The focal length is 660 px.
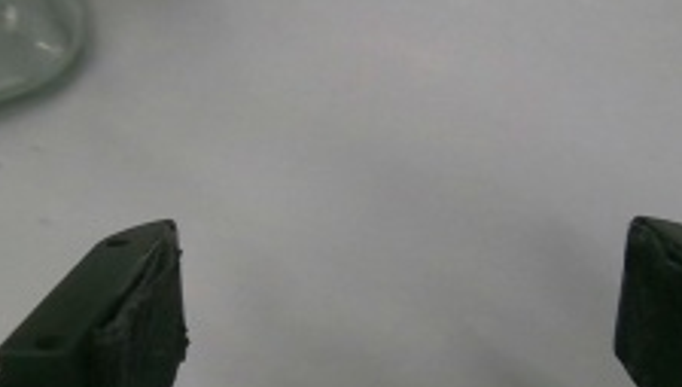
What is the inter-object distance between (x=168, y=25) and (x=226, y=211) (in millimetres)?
60

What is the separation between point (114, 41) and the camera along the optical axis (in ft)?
0.574

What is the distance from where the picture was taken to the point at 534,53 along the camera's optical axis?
16.5cm

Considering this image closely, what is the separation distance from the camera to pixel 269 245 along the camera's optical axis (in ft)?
0.466

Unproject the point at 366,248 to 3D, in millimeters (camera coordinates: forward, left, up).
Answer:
(141, -5, -12)

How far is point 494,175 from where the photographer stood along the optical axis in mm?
148

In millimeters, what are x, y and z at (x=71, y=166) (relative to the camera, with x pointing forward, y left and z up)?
(156, 63, 6)

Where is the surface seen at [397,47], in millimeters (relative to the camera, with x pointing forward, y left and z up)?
(168, -14, 37)

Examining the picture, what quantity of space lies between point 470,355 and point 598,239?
38 millimetres

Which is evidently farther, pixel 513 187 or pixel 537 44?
pixel 537 44

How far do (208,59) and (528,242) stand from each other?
91 mm

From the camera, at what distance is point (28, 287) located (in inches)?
5.53

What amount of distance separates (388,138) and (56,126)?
0.265 ft

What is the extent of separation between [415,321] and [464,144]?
0.145ft

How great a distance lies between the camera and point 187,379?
12.9 centimetres

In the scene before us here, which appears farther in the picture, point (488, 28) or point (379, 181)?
point (488, 28)

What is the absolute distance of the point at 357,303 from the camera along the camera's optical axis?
13.4cm

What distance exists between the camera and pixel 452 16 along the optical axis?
0.172 metres

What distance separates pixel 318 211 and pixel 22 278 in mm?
65

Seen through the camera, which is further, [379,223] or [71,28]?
[71,28]

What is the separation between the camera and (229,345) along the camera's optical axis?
0.131 metres
